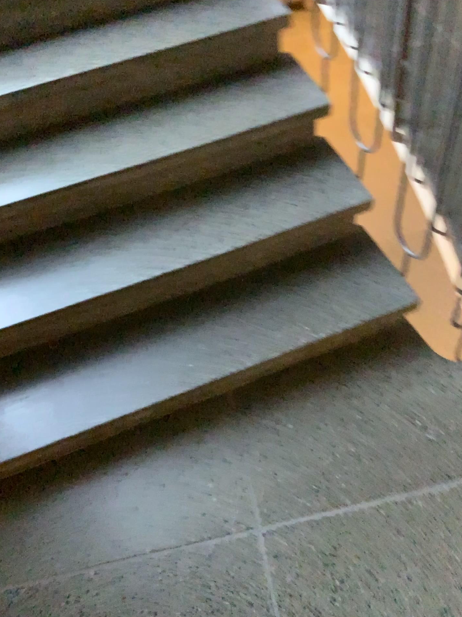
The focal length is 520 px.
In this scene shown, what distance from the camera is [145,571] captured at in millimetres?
1287

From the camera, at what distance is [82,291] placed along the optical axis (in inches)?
58.4

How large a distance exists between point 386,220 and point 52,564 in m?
1.30

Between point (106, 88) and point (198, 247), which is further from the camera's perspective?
point (106, 88)

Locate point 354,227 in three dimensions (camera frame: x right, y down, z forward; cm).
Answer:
(39, -25, 164)

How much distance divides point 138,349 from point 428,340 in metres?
0.85

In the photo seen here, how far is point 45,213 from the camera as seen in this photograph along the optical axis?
1.60 metres

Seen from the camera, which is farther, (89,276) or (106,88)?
(106,88)

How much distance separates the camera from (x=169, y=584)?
49.8 inches

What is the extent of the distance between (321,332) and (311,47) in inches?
40.1

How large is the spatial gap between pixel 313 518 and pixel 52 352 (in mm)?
878

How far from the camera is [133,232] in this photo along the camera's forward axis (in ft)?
5.25

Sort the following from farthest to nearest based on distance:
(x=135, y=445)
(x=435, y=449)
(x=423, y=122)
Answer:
(x=423, y=122) → (x=135, y=445) → (x=435, y=449)

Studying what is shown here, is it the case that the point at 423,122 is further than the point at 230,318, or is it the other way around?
the point at 423,122

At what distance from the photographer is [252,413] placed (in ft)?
4.93

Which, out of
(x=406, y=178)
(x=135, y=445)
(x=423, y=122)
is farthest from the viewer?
(x=423, y=122)

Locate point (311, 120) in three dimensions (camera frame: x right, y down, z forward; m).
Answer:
(0.25, -0.58, 1.61)

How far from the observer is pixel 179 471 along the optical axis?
1.42 metres

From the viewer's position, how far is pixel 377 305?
4.94 ft

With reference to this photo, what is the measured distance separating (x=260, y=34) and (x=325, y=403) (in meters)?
1.22

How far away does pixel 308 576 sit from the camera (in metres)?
1.24

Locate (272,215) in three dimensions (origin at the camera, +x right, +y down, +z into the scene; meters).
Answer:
(0.12, -0.28, 1.57)

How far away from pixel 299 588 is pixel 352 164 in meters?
1.22
